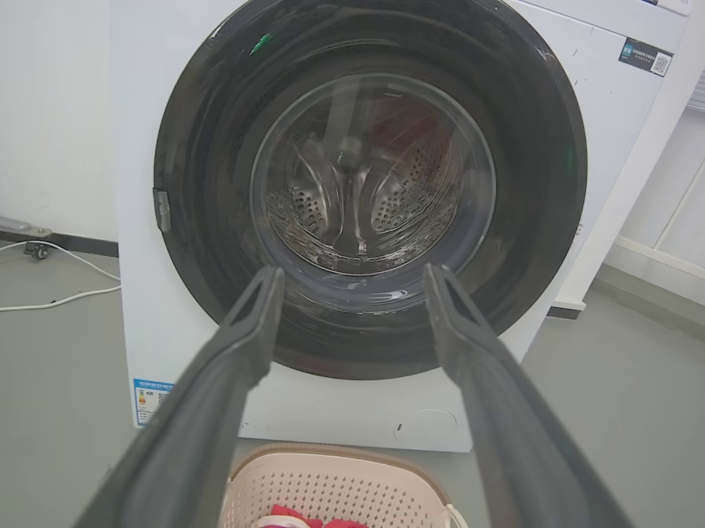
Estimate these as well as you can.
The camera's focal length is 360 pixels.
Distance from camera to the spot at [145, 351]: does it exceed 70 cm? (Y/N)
N
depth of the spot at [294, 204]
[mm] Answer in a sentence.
Looking through the camera, the spot at [294, 204] is about 481 mm away.
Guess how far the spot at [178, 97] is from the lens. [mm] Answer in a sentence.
Seen from the camera, the spot at [178, 97] lies at a depth of 349 mm.
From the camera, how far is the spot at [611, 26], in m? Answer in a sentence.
The distance from the camera to the spot at [611, 26] is 0.362 m.
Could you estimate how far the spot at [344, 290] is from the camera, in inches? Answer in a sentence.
In this image, the depth of the spot at [344, 290] is roughly 20.9 in.
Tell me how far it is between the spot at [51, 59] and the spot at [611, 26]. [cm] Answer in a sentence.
The 3D distance between the spot at [51, 59] and the spot at [611, 26] comes to 113.2 cm.
